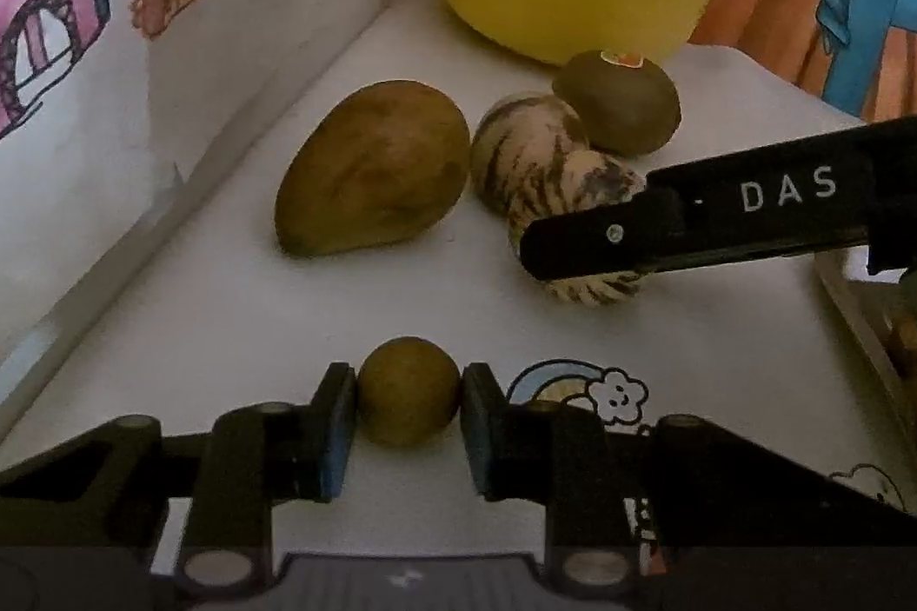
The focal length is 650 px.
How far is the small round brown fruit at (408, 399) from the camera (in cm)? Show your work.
Real size ~ 2.7 cm
Endpoints: (408, 336), (408, 450)
Size in pixels = 450 - 336 = 114 px
Distance from the camera = focal length * real size / size in pixels = 650 * 2.7 / 114 = 15.4 cm
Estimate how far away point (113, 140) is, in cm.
14.2
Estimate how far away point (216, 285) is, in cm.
19.1
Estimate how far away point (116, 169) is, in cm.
14.6
